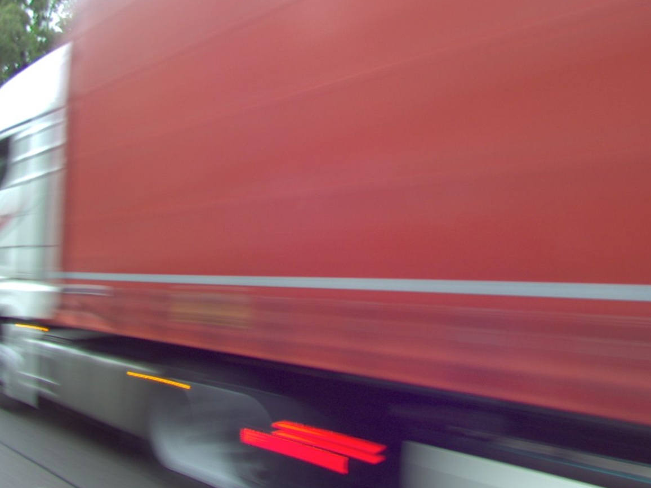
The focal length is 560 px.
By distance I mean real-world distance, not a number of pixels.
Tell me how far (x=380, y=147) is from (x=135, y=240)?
300cm

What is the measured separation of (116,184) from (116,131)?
394 millimetres

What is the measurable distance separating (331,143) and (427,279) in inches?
35.8

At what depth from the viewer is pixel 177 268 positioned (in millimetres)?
3494

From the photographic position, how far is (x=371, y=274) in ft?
7.96

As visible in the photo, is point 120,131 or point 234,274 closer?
point 234,274

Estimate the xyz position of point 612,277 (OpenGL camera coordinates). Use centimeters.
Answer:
(93, -11, -183)

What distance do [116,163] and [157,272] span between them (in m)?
1.13

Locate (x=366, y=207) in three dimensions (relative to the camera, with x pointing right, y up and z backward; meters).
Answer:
(0.19, 0.16, -2.61)

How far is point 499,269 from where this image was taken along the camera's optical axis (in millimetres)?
2071

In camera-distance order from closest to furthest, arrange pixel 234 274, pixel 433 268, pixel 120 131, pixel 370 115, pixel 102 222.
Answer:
pixel 433 268 → pixel 370 115 → pixel 234 274 → pixel 120 131 → pixel 102 222

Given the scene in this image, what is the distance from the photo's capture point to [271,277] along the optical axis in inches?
115

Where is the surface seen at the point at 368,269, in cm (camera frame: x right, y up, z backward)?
(19, -11, -256)

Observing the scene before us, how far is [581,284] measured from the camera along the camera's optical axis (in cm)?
190

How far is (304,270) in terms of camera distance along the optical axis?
2.71 m

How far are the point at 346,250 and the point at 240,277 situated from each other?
695 millimetres

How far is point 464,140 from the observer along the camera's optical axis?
2.33 meters

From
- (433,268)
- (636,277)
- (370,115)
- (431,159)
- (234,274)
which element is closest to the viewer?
(636,277)

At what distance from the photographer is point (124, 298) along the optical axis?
4712 mm

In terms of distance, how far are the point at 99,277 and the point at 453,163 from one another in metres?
3.12

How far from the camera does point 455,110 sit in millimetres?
2345

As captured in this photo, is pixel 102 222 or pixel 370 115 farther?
pixel 102 222

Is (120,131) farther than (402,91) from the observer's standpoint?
Yes
